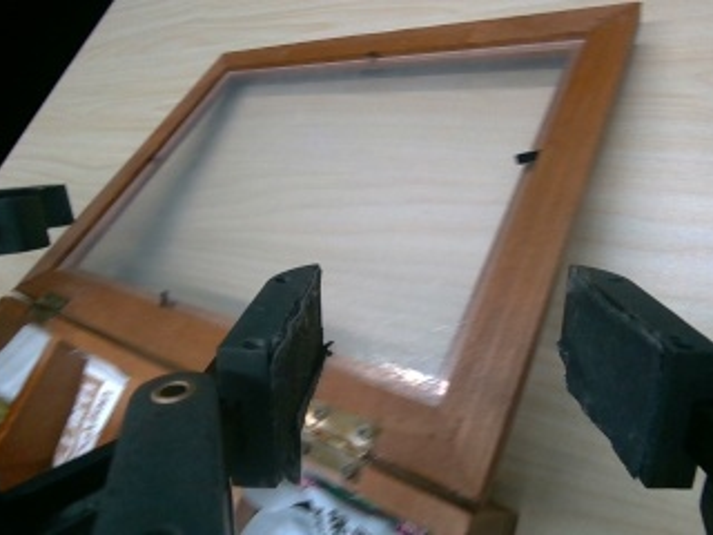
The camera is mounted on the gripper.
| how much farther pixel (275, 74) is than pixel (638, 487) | 17.4cm. |
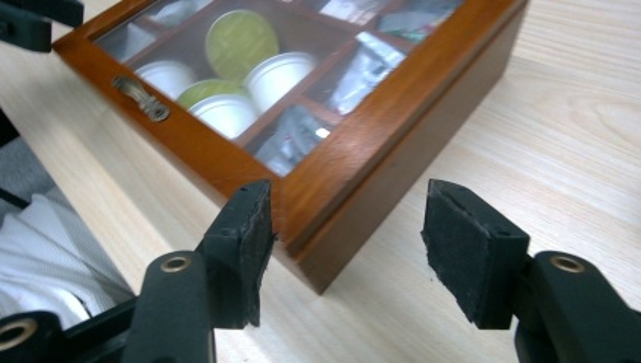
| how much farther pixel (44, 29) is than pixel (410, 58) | 5.9cm. |
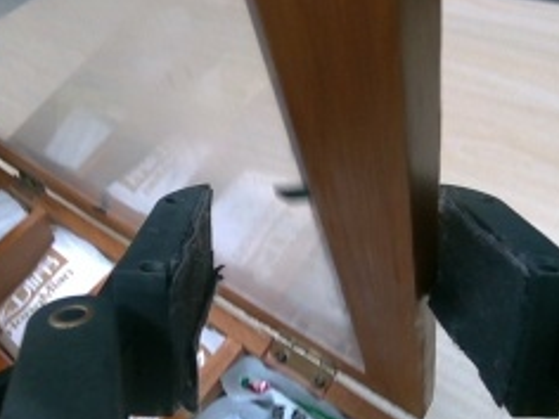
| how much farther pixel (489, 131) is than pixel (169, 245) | 22.7cm. |
